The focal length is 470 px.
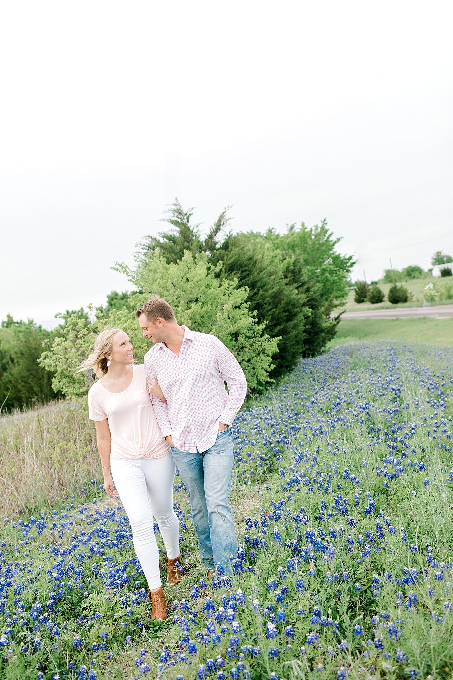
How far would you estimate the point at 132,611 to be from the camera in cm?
332

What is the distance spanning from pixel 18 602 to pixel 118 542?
3.28 feet

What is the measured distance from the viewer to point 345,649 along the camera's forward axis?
2.54 m

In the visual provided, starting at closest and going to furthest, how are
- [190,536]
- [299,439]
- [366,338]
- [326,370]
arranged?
[190,536], [299,439], [326,370], [366,338]

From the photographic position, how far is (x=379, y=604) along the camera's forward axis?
275cm

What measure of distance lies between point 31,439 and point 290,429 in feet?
14.6

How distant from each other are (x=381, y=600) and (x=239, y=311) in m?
7.35

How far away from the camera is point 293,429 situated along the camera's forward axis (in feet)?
21.2

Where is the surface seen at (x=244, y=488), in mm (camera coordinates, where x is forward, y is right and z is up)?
(5020, 196, -1587)

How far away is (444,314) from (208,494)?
1209 inches

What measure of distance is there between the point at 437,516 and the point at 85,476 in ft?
17.6

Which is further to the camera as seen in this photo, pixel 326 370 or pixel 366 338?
pixel 366 338

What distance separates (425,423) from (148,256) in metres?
7.00

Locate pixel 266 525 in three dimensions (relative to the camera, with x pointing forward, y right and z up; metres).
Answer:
(3.83, 0.33, -1.51)

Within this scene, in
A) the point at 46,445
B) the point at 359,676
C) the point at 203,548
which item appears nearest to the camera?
the point at 359,676

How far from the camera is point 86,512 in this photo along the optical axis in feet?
18.0

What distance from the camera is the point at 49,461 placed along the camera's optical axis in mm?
7402

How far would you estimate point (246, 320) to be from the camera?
9562 millimetres

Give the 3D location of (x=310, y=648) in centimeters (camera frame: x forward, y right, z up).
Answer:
(249, 44, -164)

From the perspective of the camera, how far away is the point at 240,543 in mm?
3771

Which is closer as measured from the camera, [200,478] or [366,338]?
[200,478]

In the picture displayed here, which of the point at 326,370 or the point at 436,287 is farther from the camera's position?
the point at 436,287

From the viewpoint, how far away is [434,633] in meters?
2.33
